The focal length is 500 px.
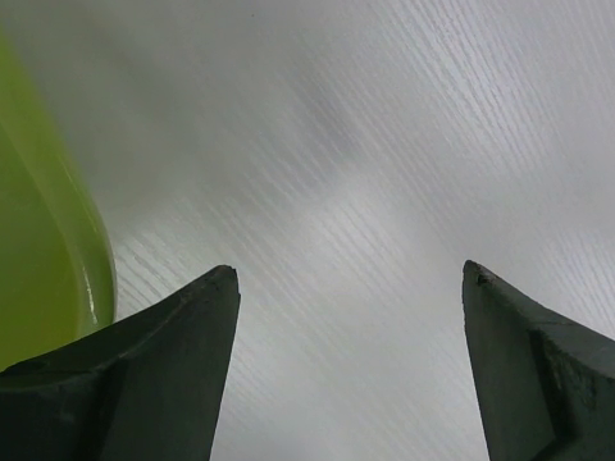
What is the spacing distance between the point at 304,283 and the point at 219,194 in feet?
0.18

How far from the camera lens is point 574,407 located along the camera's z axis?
71 millimetres

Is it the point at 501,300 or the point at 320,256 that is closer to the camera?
the point at 501,300

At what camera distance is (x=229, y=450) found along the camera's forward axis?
0.25 meters

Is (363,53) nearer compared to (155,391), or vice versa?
(155,391)

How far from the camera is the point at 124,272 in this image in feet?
0.68

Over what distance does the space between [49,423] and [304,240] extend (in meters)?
0.16

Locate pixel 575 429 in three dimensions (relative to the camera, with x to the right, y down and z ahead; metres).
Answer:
(0.039, 0.029, 0.071)

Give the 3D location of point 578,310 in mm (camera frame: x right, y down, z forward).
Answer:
(145, 43, 258)

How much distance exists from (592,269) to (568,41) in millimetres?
118

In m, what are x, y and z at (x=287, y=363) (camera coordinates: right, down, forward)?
(-0.009, 0.062, 0.237)

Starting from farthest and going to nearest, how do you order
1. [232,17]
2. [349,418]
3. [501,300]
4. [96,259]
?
1. [349,418]
2. [96,259]
3. [232,17]
4. [501,300]

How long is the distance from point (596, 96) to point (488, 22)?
66mm

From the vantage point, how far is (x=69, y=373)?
0.07 meters

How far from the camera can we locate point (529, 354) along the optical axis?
8.9 centimetres

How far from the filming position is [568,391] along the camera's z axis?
74 millimetres

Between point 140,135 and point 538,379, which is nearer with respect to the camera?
point 538,379

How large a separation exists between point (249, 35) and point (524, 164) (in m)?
0.13

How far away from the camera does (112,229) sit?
20.1 centimetres

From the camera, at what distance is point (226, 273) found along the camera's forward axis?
140mm

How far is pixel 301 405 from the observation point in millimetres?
247

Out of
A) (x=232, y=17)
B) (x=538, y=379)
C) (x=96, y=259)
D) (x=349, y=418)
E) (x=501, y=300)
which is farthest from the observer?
(x=349, y=418)

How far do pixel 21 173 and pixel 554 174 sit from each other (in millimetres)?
224
